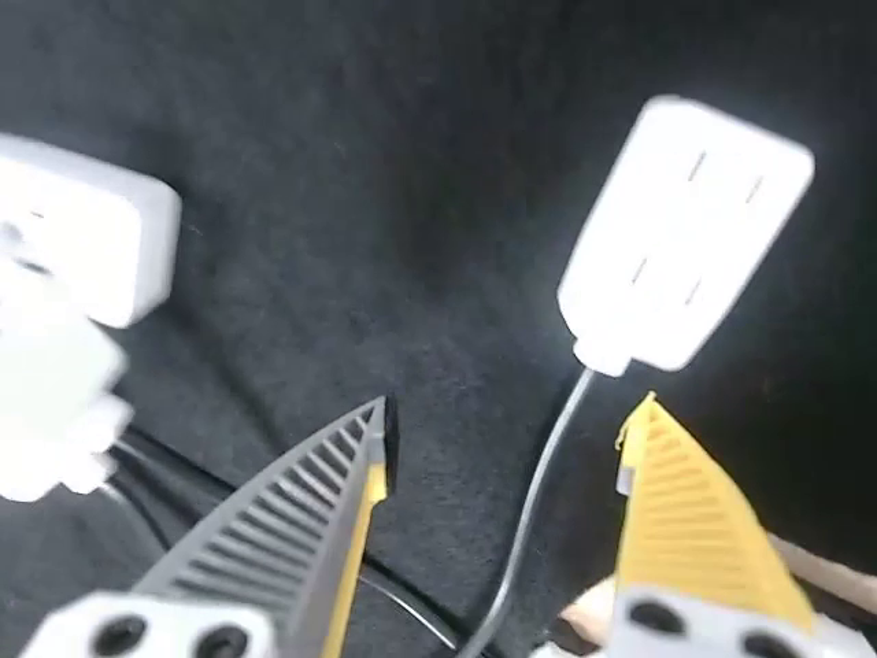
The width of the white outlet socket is 0.032 m.
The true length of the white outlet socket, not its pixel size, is 0.055 m.
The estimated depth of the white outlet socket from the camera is 0.118 m.
